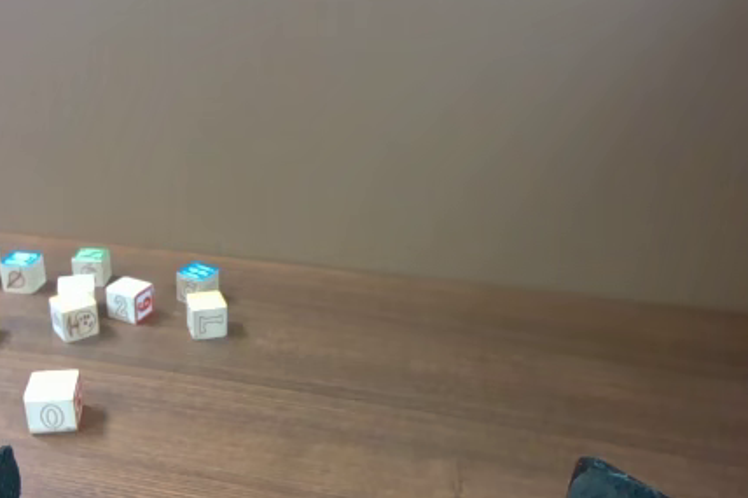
Q: If this photo were flipped top-to-bottom, on which side of centre would the pale cube at pixel (51, 394) be: left or right?
A: left
Q: Measuring the pale cube at pixel (51, 394)'s sideways offset from the gripper along the camera's right-to-left axis, is it positive or negative?
A: positive
